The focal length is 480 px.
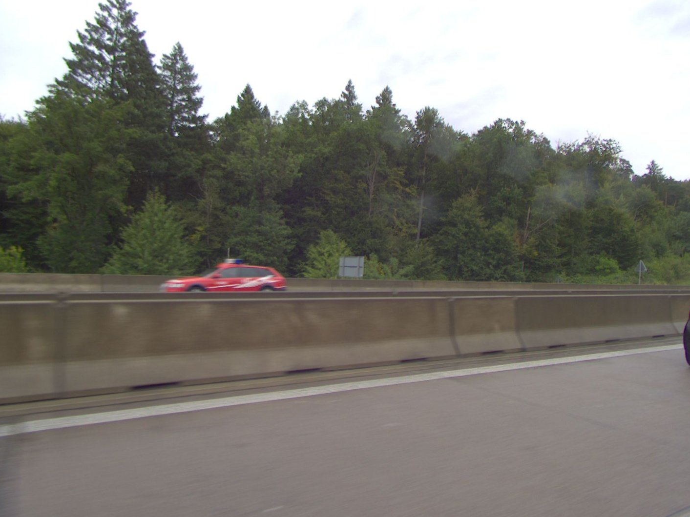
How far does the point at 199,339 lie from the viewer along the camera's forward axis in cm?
607

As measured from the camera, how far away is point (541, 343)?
951 cm

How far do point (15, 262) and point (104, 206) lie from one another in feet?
48.3

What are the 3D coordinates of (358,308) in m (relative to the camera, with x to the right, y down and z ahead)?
(0.20, 0.75, 7.40)

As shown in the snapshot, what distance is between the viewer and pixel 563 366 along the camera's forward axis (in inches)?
297

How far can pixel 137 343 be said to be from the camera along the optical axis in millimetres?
5640

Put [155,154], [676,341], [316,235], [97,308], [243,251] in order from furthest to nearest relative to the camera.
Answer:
[316,235]
[155,154]
[243,251]
[676,341]
[97,308]

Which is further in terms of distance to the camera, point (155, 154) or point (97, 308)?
point (155, 154)

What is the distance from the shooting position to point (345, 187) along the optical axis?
64.3 meters

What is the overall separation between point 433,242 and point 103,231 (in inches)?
1833

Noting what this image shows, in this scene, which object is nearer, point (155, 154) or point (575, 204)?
point (155, 154)

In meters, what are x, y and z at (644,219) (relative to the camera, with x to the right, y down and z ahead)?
(4.22, -0.53, 6.98)

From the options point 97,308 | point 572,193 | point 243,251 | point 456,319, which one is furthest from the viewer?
point 572,193

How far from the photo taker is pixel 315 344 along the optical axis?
6971 millimetres

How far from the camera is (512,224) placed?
7035cm

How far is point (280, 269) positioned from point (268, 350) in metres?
13.0

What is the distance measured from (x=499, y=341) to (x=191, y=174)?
52.7 m

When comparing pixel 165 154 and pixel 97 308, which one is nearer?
pixel 97 308

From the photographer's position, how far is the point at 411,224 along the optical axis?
71339mm

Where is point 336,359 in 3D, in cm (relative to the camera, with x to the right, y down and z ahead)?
(-13, 142, 703)

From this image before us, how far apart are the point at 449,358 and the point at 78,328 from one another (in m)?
5.66

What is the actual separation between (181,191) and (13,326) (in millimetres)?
58724

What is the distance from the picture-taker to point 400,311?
25.8 ft
